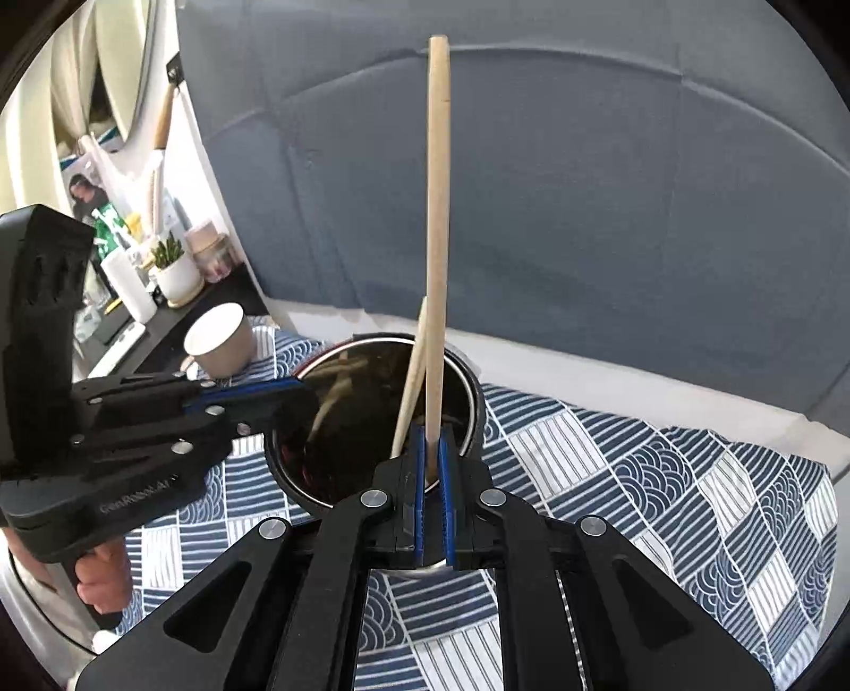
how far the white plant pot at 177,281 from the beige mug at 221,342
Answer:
approximately 19.5 cm
